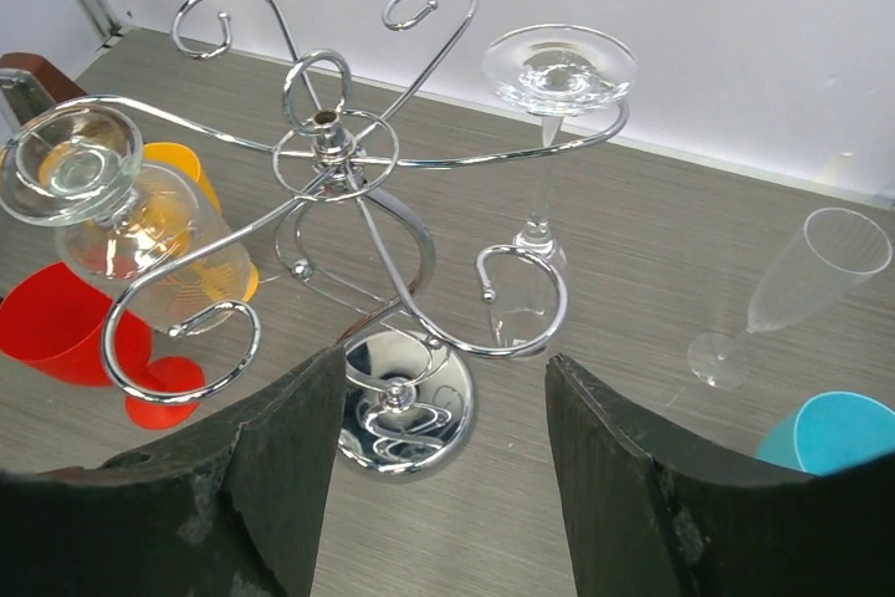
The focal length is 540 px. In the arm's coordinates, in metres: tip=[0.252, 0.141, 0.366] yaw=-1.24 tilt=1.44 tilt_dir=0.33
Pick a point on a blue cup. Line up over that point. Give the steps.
Blue cup: pixel (845, 429)
Going straight down, the gripper lands at: (459, 545)
Gap right in the image ≈ 0.262 m
Gap up in the image ≈ 0.052 m
Image right, in the arm's axes = (cos(yaw), sin(yaw)) = (cos(-1.24), sin(-1.24)) = (0.325, -0.946)
Image up, in the arm's axes = (-sin(yaw), cos(yaw)) = (0.946, 0.325)
Move = gap right · image right + gap up · image up = 0.262 · (0.325, -0.946) + 0.052 · (0.946, 0.325) = (0.134, -0.231) m
Goal = tip + move = (0.252, 0.141) + (0.134, -0.231) = (0.386, -0.090) m
Length of the move = √(0.134² + (-0.231)²) = 0.267 m
Lined up before the move (within 0.02 m)? 0.267 ≥ 0.02, so no
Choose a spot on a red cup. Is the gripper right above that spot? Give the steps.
Red cup: pixel (51, 314)
Going straight down, the gripper lands at: (459, 545)
Gap right in the image ≈ -0.313 m
Gap up in the image ≈ 0.145 m
Image right, in the arm's axes = (cos(yaw), sin(yaw)) = (cos(-1.24), sin(-1.24)) = (0.325, -0.946)
Image up, in the arm's axes = (-sin(yaw), cos(yaw)) = (0.946, 0.325)
Move = gap right · image right + gap up · image up = -0.313 · (0.325, -0.946) + 0.145 · (0.946, 0.325) = (0.035, 0.343) m
Goal = tip + move = (0.252, 0.141) + (0.035, 0.343) = (0.287, 0.484) m
Length of the move = √(0.035² + 0.343²) = 0.345 m
Lined up (within 0.02 m)? 0.345 ≥ 0.02, so no
